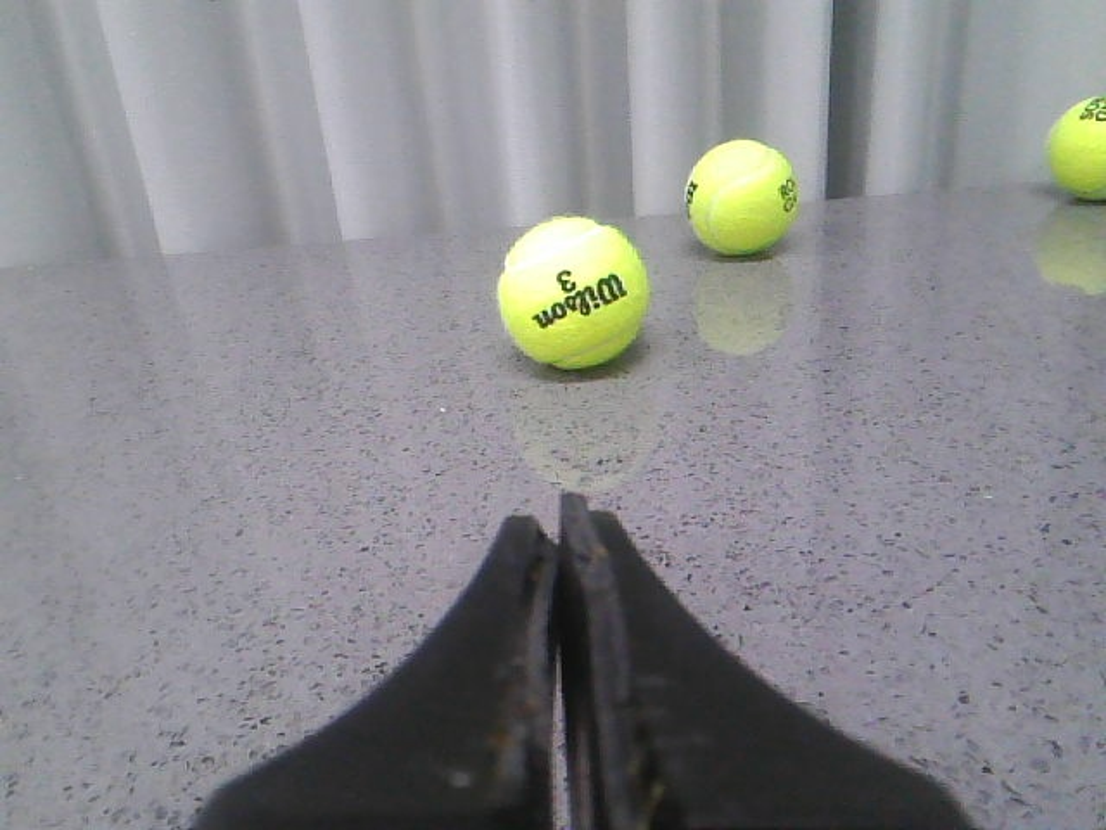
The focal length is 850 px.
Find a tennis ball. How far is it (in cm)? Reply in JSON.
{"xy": [574, 280], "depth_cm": 35.9}
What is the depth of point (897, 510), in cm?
26.5
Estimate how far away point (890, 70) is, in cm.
61.2
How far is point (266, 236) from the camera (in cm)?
69.3
